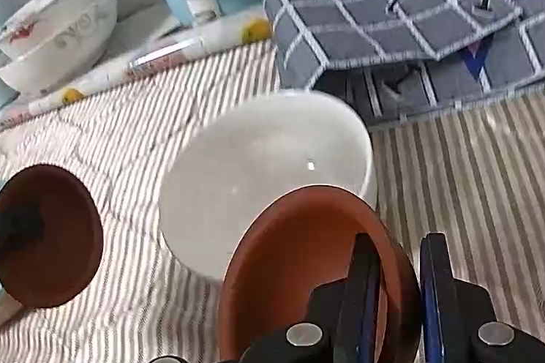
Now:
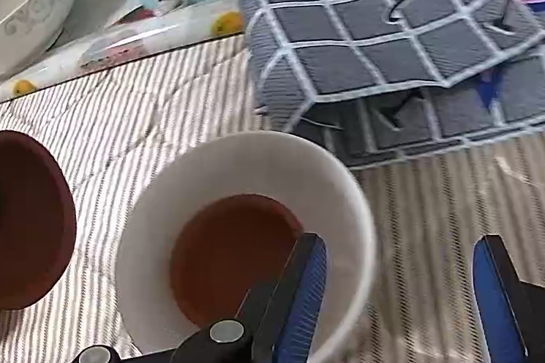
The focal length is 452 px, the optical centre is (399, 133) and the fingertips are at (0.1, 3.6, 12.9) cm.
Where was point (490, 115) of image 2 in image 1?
[478, 82]
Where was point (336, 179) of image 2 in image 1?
[344, 122]
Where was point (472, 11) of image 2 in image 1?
[458, 0]
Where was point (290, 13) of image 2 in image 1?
[308, 10]
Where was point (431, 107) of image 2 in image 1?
[427, 78]
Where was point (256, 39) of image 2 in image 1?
[280, 31]
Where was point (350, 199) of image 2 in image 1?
[358, 143]
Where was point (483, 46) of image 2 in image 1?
[468, 25]
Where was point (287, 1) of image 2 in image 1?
[305, 1]
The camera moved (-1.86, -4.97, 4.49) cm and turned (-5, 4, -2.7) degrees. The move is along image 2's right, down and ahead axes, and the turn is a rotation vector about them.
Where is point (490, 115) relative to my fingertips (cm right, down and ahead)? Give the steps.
Same point in image 1: (478, 82)
Lens distortion: small
Without the rotation = (478, 82) rotated by (5, -4, 2.7) degrees = (450, 45)
Parallax in y = 45 - 115 = -70 px
Pixels from centre = 45 - 133 = -88 px
Depth = (focal length × move down - pixels from centre × move ahead) / parallax = (452 × (-4.97) - (-88) × 4.49) / (-70) = (-2246.44 - (-395.12)) / (-70) = -1851.32 / (-70) = 26.4 cm
Right of the camera = (x - centre x) × depth / focal length = (490 - 399) × 26.4 / 452 = 5.3 cm
Down from the camera = (y - centre y) × depth / focal length = (115 - 133) × 26.4 / 452 = -1.1 cm
Offset = (right, down, depth) - fingertips = (5.3, -1.1, 26.4) - (0.1, 3.6, 12.9) = (5.2, -4.7, 13.5) cm
If I closed now, would that point be between the fingertips? no
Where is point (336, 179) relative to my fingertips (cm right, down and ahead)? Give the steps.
Same point in image 1: (344, 122)
Lens distortion: small
Without the rotation = (344, 122) rotated by (5, -4, 2.7) degrees = (313, 79)
Parallax in y = 79 - 179 = -100 px
Pixels from centre = 79 - 133 = -54 px
Depth = (focal length × move down - pixels from centre × move ahead) / parallax = (452 × (-4.97) - (-54) × 4.49) / (-100) = (-2246.44 - (-242.46)) / (-100) = -2003.98 / (-100) = 20.0 cm
Right of the camera = (x - centre x) × depth / focal length = (336 - 399) × 20.0 / 452 = -2.8 cm
Down from the camera = (y - centre y) × depth / focal length = (179 - 133) × 20.0 / 452 = 2.0 cm
Offset = (right, down, depth) - fingertips = (-2.8, 2.0, 20.0) - (0.1, 3.6, 12.9) = (-2.9, -1.6, 7.1) cm
If I closed now, would that point be between the fingertips? no
